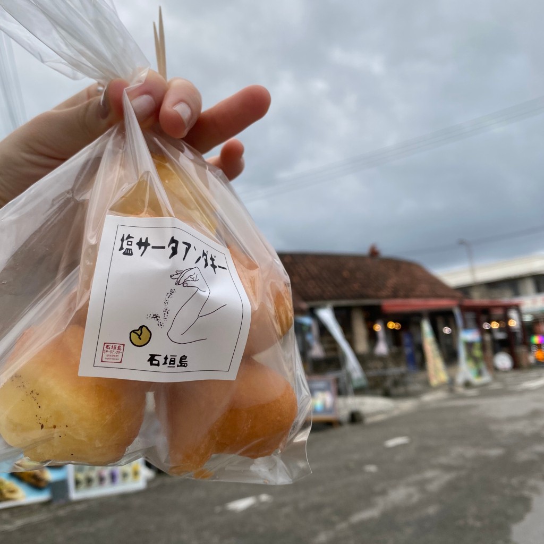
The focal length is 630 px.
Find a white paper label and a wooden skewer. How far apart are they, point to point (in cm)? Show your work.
White paper label: pixel (163, 305), depth ≈ 26.4 cm
Wooden skewer: pixel (160, 46), depth ≈ 29.2 cm
Gap across the image ≈ 11.8 cm
Depth gap = 29.2 - 26.4 = 2.8 cm
Total distance = √(gap across the image² + depth gap²) = √(11.8² + 2.8²) = 12.1 cm
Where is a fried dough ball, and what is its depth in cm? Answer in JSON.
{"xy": [226, 416], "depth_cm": 27.0}
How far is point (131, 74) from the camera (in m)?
0.287
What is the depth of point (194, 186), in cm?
28.6
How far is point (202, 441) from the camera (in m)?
0.270
